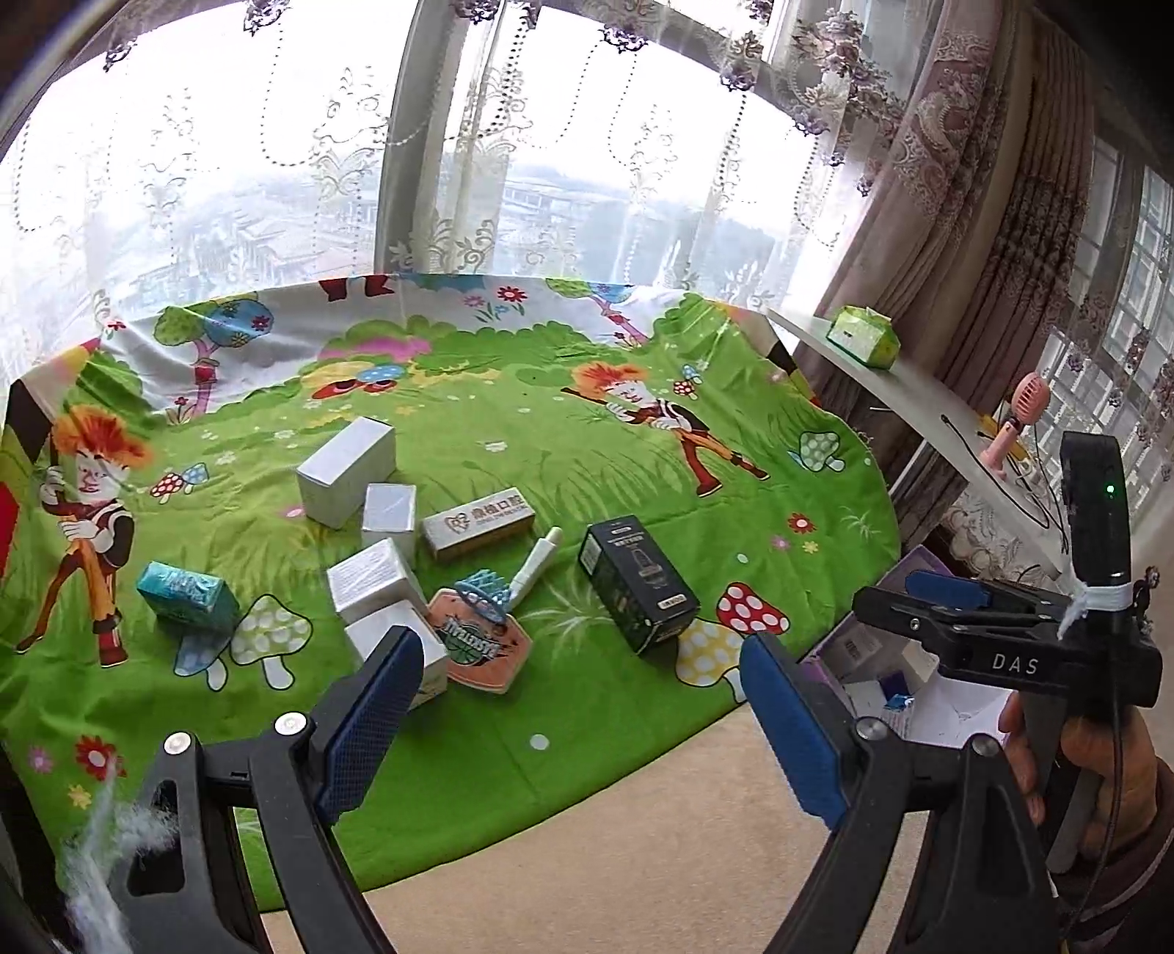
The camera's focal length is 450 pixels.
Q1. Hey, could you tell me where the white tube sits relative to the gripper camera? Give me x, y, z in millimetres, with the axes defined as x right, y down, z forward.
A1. (-29, 33, 299)

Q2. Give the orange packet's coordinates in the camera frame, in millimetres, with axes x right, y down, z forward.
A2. (-57, 74, 244)

